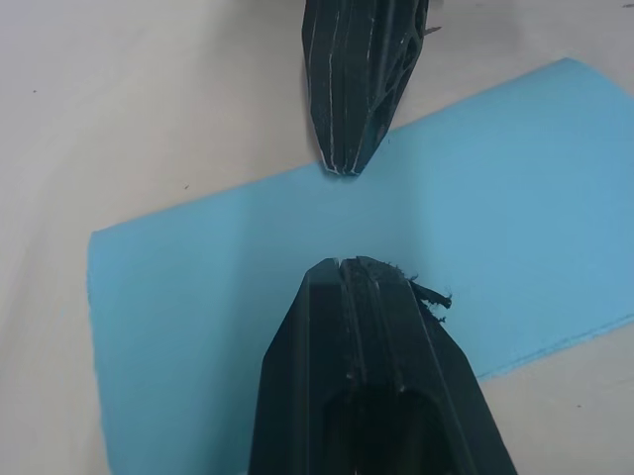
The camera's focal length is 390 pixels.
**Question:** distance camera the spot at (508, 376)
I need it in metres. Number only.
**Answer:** 0.082

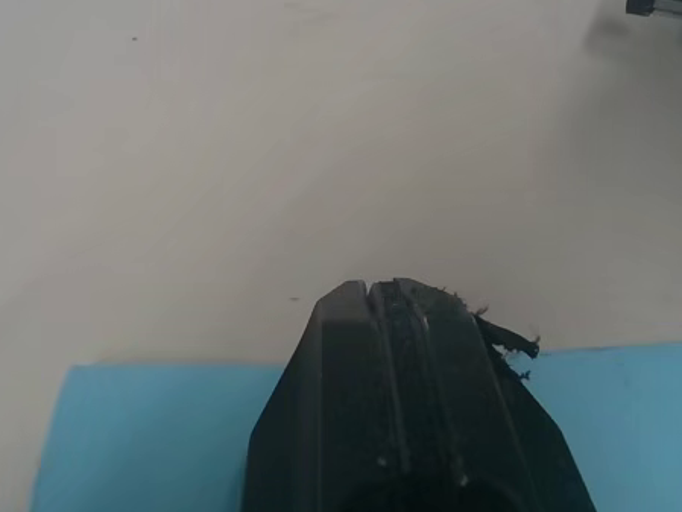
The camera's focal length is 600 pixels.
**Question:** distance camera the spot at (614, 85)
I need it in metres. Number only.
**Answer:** 0.140

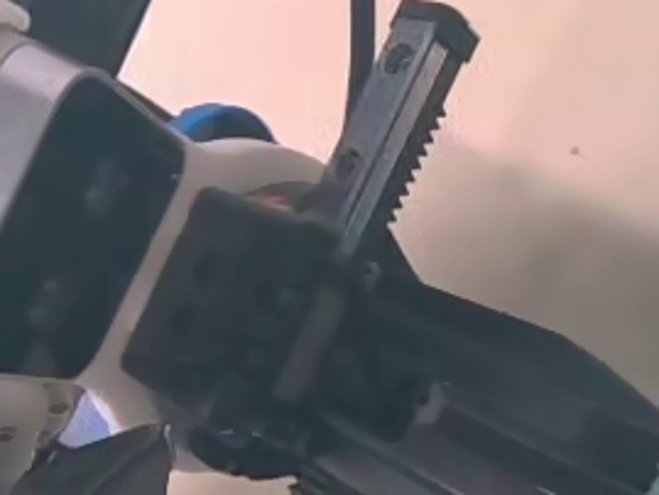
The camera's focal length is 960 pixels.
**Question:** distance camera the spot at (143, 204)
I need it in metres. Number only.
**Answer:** 0.140

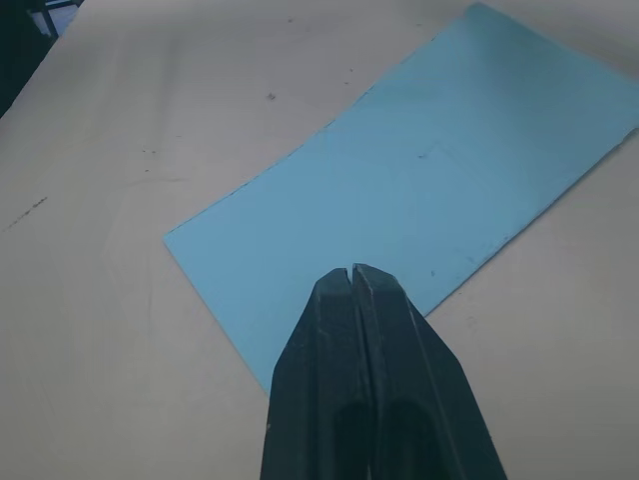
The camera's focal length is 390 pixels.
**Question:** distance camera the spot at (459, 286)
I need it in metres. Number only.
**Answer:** 0.104

